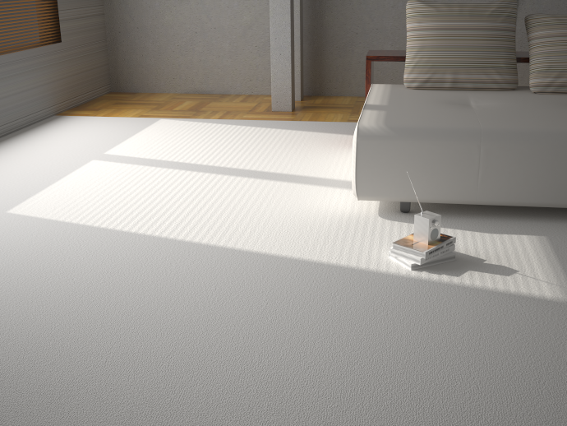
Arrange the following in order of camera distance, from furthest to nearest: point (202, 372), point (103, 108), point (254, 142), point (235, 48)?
point (235, 48) > point (103, 108) > point (254, 142) > point (202, 372)

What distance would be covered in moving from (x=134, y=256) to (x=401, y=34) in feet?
16.2

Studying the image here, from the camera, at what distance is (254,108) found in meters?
7.26

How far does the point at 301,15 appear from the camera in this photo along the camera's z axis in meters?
7.43

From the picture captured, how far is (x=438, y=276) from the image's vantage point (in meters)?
3.30

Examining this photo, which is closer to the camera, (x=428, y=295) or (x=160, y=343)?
(x=160, y=343)

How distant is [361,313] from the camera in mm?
2967

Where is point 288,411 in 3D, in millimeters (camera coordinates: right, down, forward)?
(18, 632, 2332)

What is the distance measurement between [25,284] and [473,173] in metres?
2.34

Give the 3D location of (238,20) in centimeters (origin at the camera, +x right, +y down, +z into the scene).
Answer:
(-48, -208, 784)

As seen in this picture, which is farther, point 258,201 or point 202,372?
point 258,201

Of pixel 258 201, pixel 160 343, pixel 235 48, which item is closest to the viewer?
pixel 160 343

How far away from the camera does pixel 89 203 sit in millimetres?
4419

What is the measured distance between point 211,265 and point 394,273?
2.84ft

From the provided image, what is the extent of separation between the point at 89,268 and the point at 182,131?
3012mm

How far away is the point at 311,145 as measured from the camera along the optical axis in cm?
576

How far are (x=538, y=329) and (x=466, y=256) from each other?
753mm

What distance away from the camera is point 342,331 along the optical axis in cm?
282

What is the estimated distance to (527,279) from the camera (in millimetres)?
3254

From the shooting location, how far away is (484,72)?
496cm

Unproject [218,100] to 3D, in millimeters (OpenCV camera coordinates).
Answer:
(-686, -1196, 7737)

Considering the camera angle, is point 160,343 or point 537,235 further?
point 537,235

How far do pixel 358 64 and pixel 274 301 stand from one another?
5.15 meters
